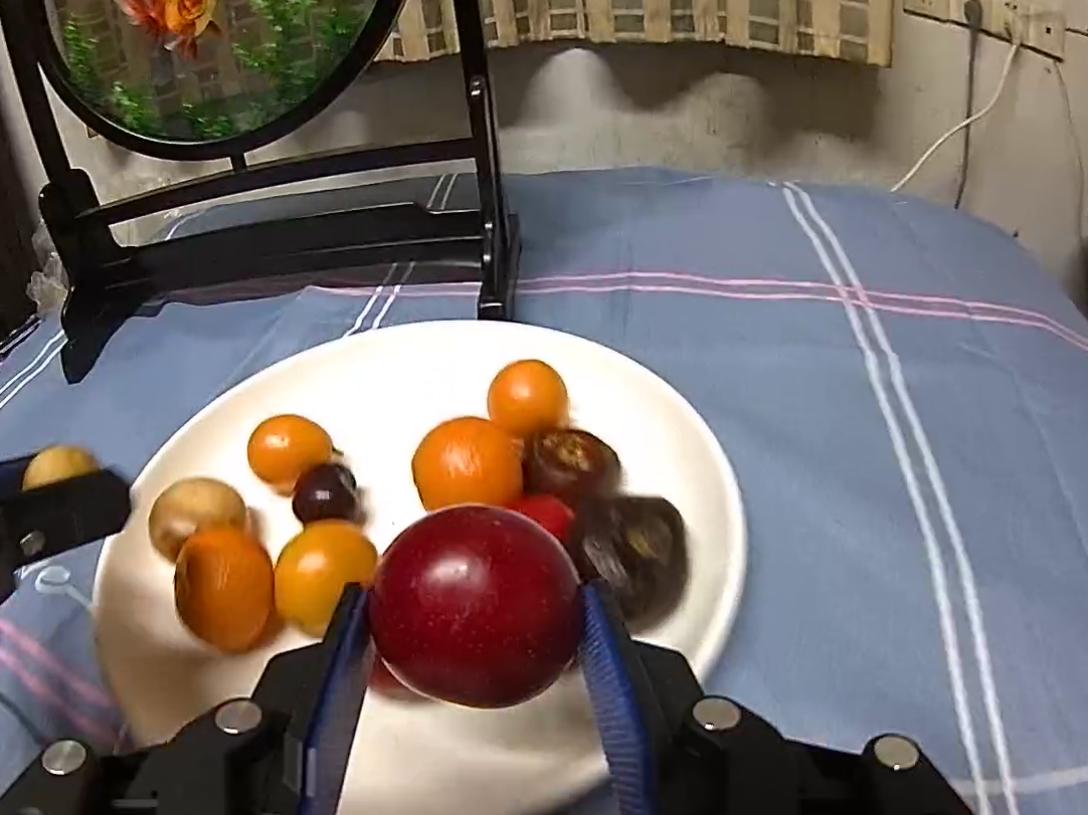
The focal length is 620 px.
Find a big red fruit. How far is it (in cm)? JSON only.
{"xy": [475, 613], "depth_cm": 10.6}
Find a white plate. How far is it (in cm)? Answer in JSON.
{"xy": [435, 772], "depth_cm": 17.5}
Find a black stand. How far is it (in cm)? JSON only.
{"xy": [112, 282], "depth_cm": 44.6}
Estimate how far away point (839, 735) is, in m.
0.16
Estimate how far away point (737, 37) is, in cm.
62.6
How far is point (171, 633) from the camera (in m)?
0.22
